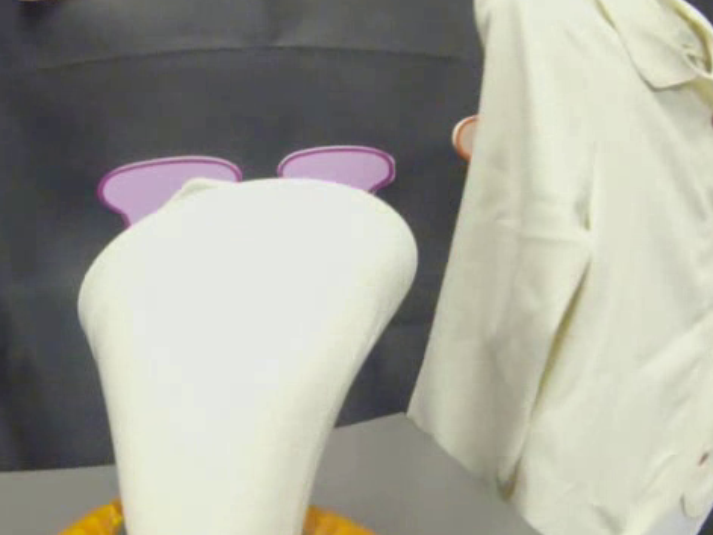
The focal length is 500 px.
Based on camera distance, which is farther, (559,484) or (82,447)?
(82,447)

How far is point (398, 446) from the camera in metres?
0.35

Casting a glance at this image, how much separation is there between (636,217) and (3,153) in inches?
21.32

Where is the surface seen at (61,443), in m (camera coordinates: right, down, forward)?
(-0.340, 0.244, 0.479)

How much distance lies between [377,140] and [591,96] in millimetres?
328

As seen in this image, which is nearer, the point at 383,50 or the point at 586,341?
the point at 586,341

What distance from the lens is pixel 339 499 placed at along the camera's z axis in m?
0.28

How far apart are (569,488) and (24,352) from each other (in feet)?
1.77

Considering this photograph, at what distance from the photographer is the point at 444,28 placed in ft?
1.85

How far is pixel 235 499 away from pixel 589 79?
29.3cm

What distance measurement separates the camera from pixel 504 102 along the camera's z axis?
10.52 inches

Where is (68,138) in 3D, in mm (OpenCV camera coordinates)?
(-281, -158, 427)

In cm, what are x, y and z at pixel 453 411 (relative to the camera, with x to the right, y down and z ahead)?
(7.4, 11.4, 33.9)

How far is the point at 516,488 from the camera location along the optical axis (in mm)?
284

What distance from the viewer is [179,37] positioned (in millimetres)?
439

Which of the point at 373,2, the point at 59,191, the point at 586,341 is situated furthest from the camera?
the point at 373,2

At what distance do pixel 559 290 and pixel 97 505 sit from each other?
31.3cm

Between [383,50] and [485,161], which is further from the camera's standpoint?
[383,50]

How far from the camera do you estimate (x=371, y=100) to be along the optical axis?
1.774ft

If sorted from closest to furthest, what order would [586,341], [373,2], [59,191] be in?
[586,341], [59,191], [373,2]

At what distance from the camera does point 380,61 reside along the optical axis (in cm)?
53.5

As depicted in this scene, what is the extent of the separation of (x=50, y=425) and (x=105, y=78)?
457mm

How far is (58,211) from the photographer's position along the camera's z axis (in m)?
0.44
